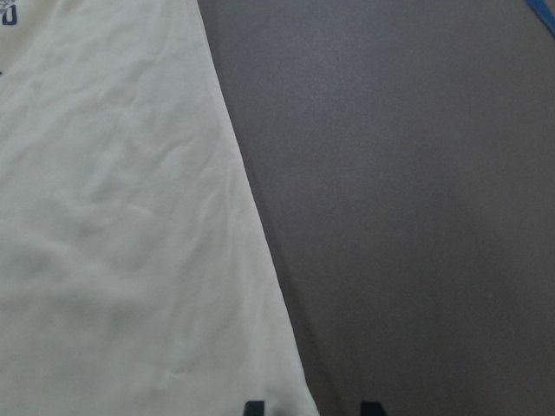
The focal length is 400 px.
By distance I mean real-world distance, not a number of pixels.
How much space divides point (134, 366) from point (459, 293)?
0.464ft

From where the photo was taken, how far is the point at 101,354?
0.174 m

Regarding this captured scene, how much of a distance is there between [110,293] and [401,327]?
13.0 centimetres

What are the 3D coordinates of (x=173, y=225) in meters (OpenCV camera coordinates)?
(-0.051, 0.009, 0.194)

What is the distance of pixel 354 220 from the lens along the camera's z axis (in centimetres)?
18.7

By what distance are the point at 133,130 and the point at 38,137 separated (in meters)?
0.052

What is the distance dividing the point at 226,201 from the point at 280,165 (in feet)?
0.107

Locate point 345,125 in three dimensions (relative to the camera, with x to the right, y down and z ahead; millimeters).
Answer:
(35, -42, 207)

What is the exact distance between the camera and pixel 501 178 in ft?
0.619

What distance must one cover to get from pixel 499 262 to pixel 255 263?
0.107 metres

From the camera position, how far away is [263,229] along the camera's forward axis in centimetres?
18.9

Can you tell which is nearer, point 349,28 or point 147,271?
point 147,271

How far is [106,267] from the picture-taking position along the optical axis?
18.8 cm

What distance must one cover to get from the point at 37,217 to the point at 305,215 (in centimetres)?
13.3

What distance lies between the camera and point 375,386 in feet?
0.523

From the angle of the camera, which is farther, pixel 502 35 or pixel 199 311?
pixel 502 35

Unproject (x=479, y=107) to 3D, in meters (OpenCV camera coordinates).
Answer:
(0.103, -0.050, 0.204)

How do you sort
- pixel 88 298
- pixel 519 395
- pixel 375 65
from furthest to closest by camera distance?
1. pixel 375 65
2. pixel 88 298
3. pixel 519 395

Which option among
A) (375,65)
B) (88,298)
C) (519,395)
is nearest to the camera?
(519,395)

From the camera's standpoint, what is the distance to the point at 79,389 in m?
0.169

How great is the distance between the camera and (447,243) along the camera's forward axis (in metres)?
0.179

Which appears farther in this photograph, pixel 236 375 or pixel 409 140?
pixel 409 140

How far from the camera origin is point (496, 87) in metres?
0.208
